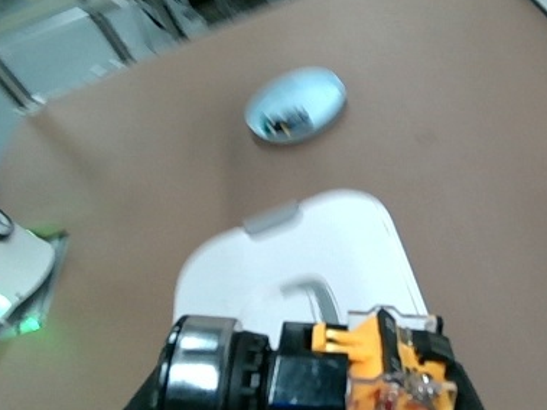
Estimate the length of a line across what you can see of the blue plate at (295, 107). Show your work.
True size ≈ 19.2 cm
Opposite edges: (254, 134), (340, 77)
Size in the image = √((340 - 254)² + (134 - 77)²) = 103 px
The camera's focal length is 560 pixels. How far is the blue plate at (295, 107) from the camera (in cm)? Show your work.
Depth = focal length × true size / size in the image = 560 × 19.2 / 103 = 104.4 cm
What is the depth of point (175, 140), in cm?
109.0
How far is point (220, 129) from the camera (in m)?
1.069
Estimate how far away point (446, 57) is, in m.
1.013
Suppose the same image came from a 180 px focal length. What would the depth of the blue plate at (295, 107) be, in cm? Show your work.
Depth = focal length × true size / size in the image = 180 × 19.2 / 103 = 33.6 cm
